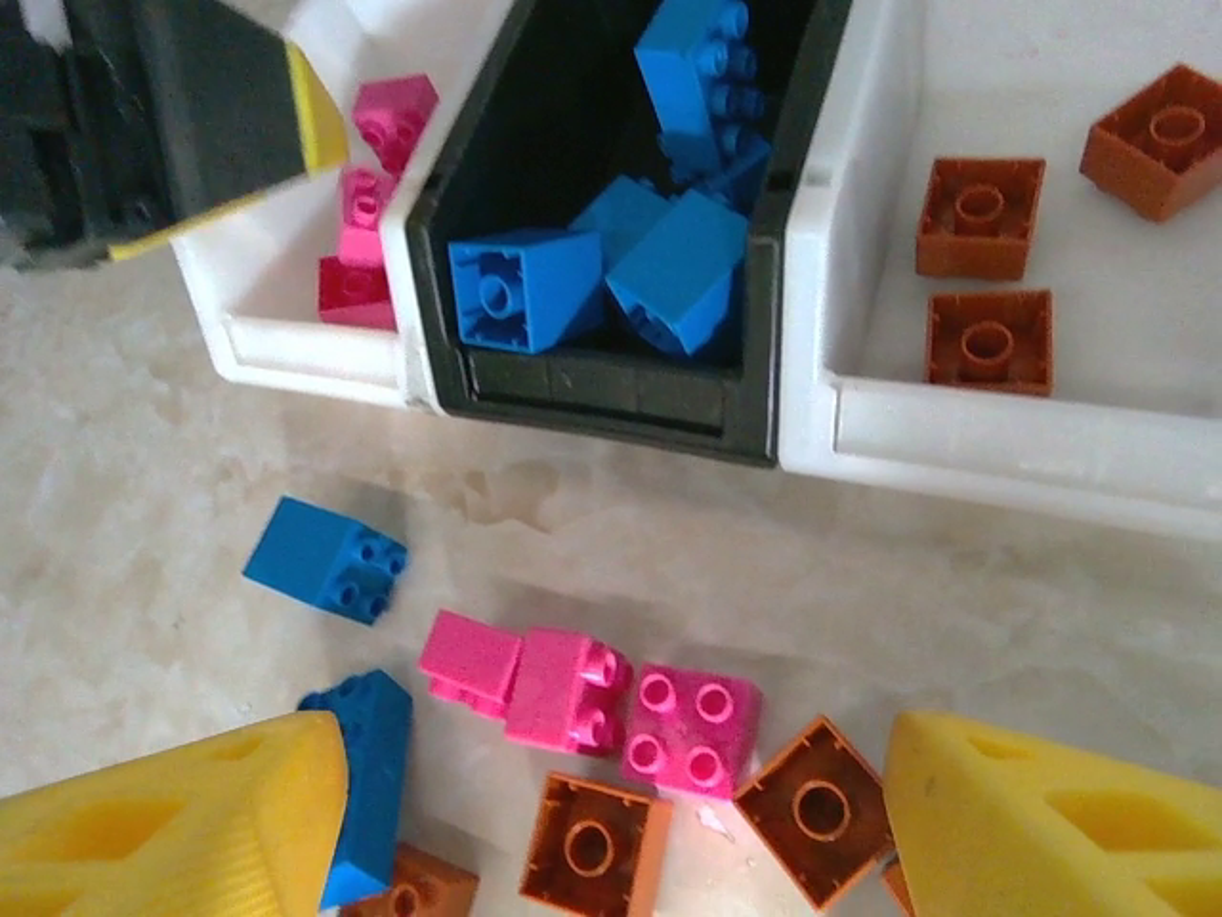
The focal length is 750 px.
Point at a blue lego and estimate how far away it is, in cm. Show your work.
Position in the image: (316, 554)
Edges: (264, 533), (392, 588)
Apparent size = sqrt((392 - 264)**2 + (588 - 533)**2) = 139 px
Real size ~ 4.9 cm
Depth = focal length * real size / apparent size = 750 * 4.9 / 139 = 26.4 cm
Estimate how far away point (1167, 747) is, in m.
0.18
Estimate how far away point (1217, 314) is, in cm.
21.1
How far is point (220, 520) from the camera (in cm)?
32.4
